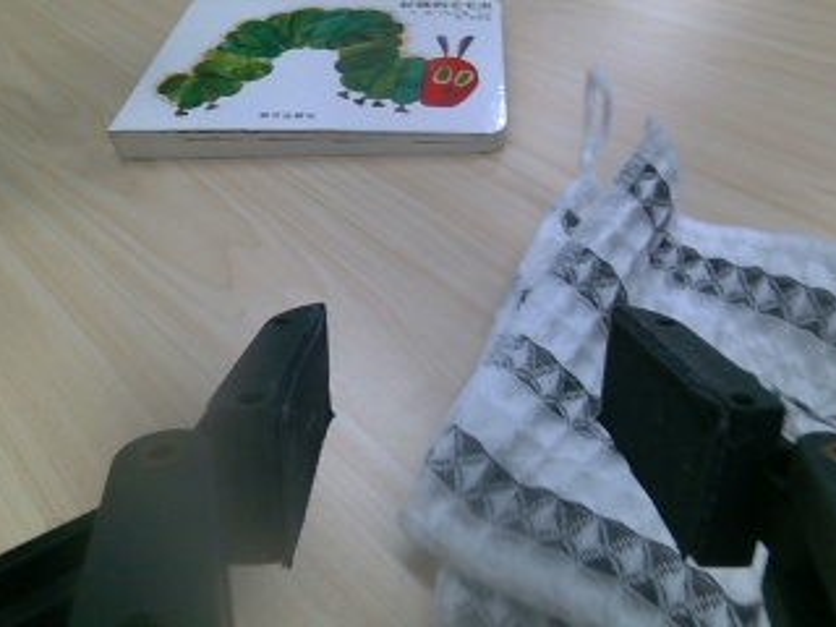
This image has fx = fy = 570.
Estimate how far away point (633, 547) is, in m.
0.128
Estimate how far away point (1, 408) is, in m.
0.186
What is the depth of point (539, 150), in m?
0.247
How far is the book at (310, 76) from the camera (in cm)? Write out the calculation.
Actual size ≈ 17.7 cm
Opposite edges: (141, 80), (501, 72)
Size in pixels = √((501 − 141)² + (80 − 72)²) = 360 px
Distance = focal length × actual size / size in pixels = 570 × 17.7 / 360 = 28.0 cm
